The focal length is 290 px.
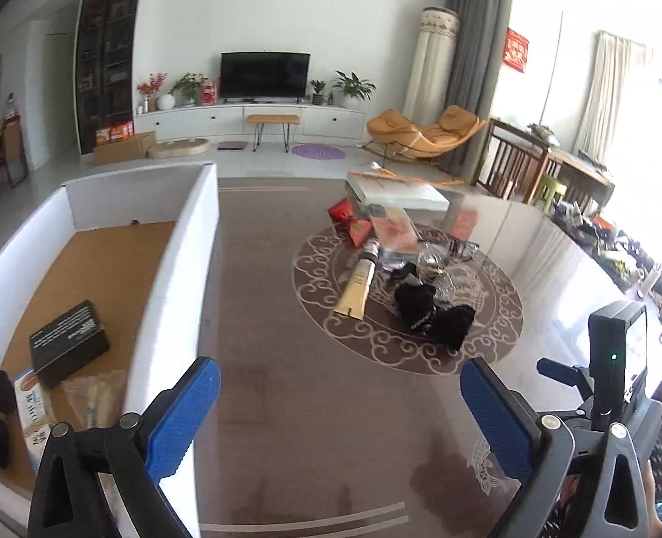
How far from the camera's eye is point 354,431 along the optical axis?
218mm

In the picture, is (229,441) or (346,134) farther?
(346,134)

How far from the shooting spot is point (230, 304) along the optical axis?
31.5cm

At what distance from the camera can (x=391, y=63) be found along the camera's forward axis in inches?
97.17

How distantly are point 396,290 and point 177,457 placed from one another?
0.303 m

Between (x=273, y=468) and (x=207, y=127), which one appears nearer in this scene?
(x=273, y=468)

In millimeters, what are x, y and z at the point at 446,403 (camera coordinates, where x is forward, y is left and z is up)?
(246, -114, -131)

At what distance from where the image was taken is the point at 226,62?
86.54 inches

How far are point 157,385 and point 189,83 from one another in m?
3.168

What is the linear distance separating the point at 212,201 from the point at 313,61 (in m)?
2.828

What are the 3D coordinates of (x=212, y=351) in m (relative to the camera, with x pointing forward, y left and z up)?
(0.262, 0.118, -0.081)

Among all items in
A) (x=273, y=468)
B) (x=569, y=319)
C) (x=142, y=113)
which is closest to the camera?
(x=273, y=468)

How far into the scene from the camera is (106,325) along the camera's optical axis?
0.805 feet

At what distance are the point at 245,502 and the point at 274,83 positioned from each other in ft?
10.227

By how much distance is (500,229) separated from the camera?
1.800ft

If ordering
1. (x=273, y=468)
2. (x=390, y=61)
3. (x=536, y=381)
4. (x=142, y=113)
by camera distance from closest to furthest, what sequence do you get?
1. (x=273, y=468)
2. (x=536, y=381)
3. (x=142, y=113)
4. (x=390, y=61)

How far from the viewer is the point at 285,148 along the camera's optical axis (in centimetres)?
252.4

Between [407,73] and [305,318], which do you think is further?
[407,73]

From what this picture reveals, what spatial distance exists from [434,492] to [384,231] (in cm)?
37.3

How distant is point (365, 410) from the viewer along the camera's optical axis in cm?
23.6

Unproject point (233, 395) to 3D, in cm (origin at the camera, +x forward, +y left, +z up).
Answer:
(23.0, 8.8, -11.2)

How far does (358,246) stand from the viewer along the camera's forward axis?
17.29 inches

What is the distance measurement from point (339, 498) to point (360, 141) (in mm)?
3027
